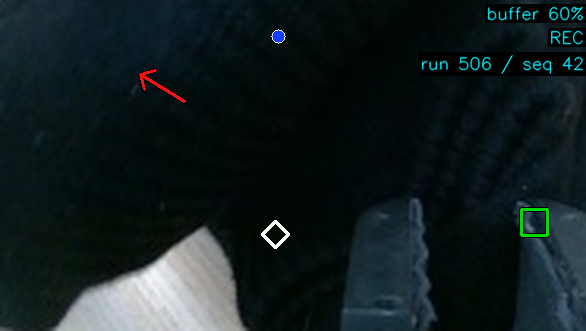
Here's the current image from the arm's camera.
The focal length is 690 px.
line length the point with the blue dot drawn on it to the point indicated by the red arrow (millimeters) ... 15
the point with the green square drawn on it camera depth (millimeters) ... 82
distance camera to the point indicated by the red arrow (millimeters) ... 76
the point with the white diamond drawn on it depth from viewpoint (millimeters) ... 99
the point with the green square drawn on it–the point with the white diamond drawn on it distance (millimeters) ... 36
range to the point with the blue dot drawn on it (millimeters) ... 79
